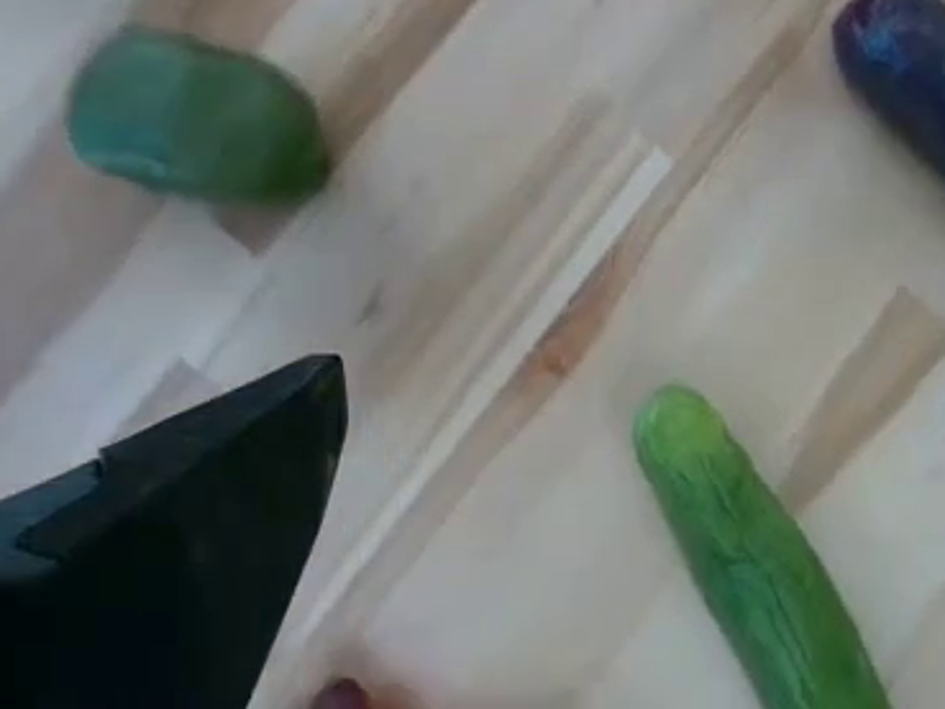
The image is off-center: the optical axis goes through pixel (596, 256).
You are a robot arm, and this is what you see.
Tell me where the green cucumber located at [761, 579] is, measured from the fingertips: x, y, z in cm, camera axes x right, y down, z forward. (4.3, 8.4, 15.3)
